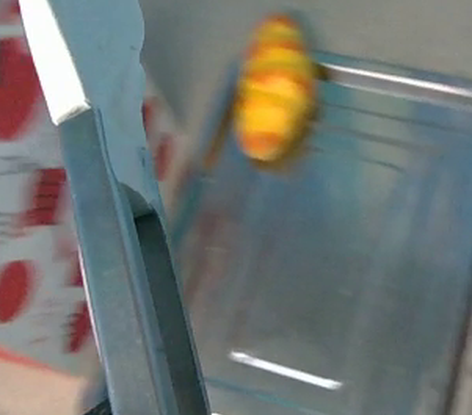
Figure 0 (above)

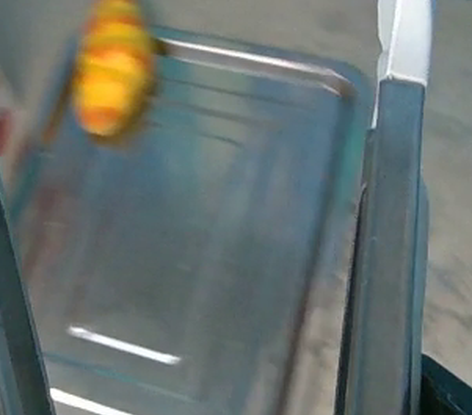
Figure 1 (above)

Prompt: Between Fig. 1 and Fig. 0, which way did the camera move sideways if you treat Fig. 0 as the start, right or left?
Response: right

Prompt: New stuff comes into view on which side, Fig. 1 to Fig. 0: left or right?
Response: left

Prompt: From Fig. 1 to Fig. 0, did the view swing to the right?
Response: no

